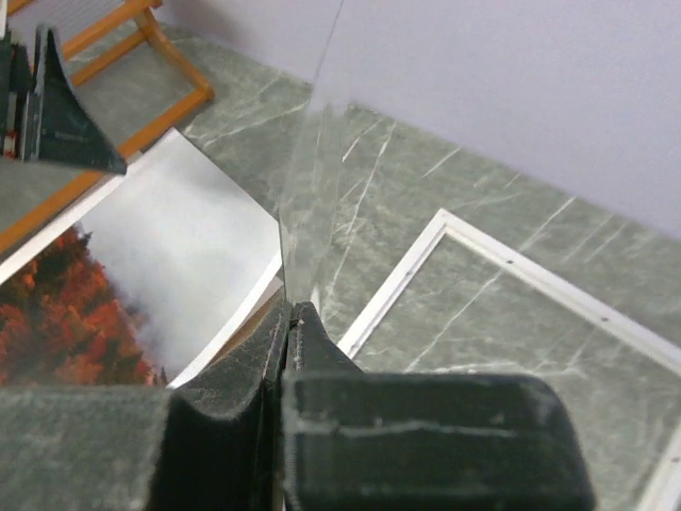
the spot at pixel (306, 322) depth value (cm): 11.9
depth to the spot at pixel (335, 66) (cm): 61.0
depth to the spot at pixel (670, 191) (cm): 50.0
